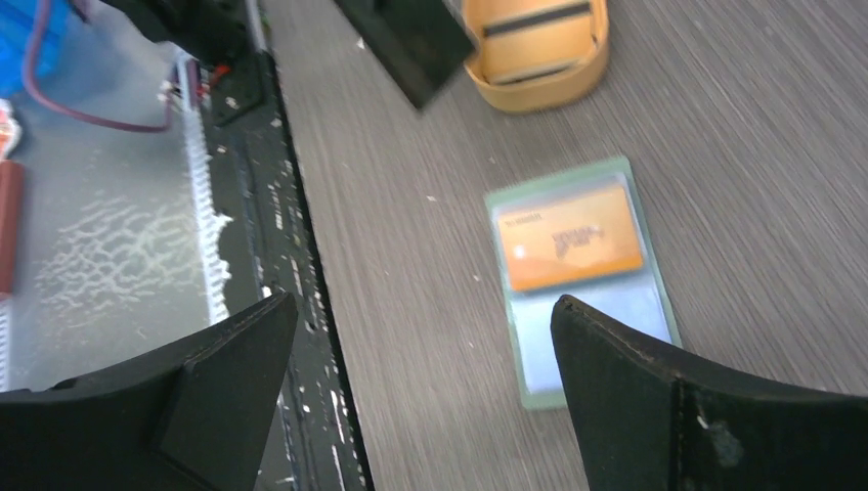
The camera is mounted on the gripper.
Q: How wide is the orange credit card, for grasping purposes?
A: 54 mm
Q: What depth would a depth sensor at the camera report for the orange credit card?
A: 294 mm
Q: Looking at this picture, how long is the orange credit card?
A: 86 mm
